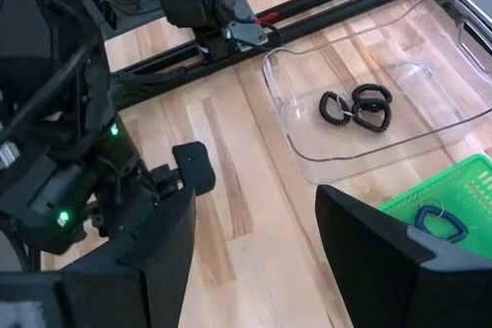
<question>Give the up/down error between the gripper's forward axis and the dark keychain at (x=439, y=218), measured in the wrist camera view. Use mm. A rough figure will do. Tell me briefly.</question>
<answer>Moving 157 millimetres down aligns it.</answer>
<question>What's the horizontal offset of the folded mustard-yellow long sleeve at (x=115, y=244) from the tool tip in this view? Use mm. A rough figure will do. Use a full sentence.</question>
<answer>I can't find the folded mustard-yellow long sleeve in this picture.</answer>
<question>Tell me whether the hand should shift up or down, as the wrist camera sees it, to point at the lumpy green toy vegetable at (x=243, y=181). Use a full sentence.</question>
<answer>No lumpy green toy vegetable in view, so I can't say.</answer>
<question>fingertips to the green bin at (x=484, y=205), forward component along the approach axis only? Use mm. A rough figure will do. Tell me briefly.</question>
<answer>230 millimetres forward.</answer>
